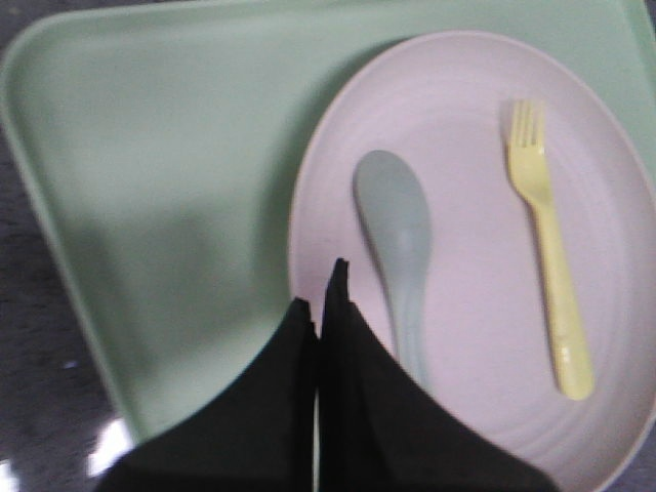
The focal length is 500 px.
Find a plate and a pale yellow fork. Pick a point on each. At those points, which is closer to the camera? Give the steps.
Plate: at (432, 99), depth ~ 25.2 cm
Pale yellow fork: at (527, 163), depth ~ 28.0 cm
Compare the depths: 25.2 < 28.0
Answer: plate
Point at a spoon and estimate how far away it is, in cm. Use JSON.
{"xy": [393, 207], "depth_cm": 22.4}
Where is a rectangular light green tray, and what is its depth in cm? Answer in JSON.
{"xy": [160, 122], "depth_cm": 20.1}
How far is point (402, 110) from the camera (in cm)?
24.1
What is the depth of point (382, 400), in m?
0.077
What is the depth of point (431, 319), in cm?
24.3
